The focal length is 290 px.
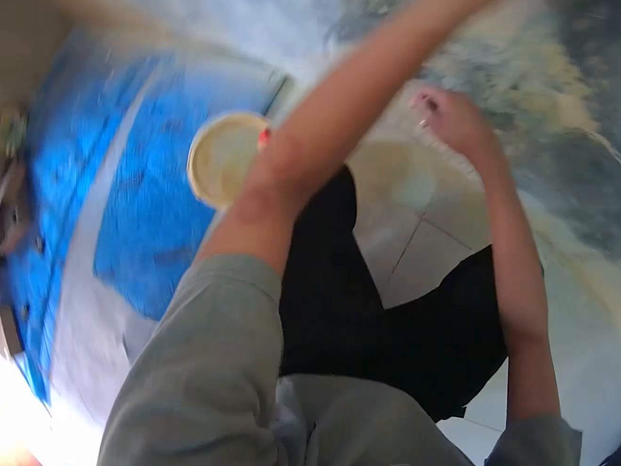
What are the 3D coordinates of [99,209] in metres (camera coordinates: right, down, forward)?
(-0.659, -0.078, 0.726)

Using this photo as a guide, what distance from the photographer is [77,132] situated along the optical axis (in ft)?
2.480

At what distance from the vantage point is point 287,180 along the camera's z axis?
8.44 inches

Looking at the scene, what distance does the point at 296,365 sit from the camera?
0.393m

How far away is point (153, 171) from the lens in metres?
0.710

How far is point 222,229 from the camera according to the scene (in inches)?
8.08

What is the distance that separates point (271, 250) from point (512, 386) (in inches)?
12.45

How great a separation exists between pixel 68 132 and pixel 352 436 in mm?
1242

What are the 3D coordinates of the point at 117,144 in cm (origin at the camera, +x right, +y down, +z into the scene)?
(-60.4, -27.9, 72.8)

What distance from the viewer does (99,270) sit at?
717 mm

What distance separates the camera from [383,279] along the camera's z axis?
635mm

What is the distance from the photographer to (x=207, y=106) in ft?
2.304

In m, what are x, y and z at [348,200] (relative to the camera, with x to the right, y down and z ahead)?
(0.054, -0.047, 0.411)

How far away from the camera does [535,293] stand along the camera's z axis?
0.256 m

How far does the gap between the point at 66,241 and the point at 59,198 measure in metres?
0.170
